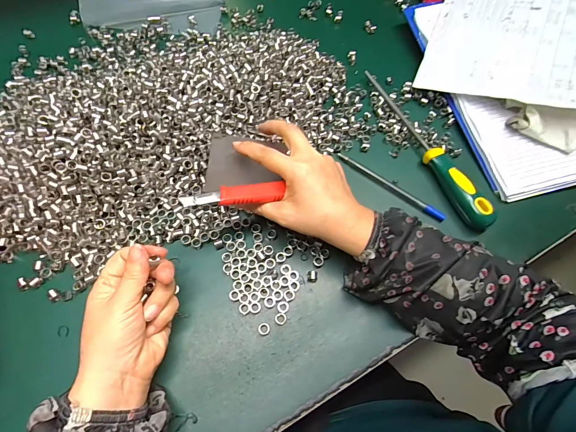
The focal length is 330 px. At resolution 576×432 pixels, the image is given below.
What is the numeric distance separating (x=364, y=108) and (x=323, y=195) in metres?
0.204

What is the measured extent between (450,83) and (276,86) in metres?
0.230

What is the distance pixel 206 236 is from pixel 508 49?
1.450ft

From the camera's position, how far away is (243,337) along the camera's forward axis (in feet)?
1.016

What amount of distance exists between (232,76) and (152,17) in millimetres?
205

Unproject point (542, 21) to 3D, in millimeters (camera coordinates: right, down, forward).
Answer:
(328, -251, 420)

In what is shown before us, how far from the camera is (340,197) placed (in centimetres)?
29.4

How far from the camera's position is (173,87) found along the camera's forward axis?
1.241ft

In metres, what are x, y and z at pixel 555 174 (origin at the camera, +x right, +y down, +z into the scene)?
(0.387, -0.060, 0.471)

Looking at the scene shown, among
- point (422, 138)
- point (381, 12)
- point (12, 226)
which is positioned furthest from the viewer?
point (381, 12)

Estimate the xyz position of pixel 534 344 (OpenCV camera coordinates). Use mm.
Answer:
(185, 96, 243)

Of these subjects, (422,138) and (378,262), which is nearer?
(378,262)

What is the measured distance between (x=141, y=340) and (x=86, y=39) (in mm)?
434

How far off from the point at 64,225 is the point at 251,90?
24.8cm

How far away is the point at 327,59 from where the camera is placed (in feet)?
1.493

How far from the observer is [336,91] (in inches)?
17.34

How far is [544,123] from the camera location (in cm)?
40.6

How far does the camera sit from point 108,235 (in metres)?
0.334

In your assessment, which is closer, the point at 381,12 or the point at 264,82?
the point at 264,82

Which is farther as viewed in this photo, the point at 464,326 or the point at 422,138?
the point at 422,138

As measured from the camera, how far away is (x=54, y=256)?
0.325 metres

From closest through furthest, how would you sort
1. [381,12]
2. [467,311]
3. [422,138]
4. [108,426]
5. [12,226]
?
[108,426] → [467,311] → [12,226] → [422,138] → [381,12]

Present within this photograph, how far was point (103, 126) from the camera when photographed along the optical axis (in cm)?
34.8
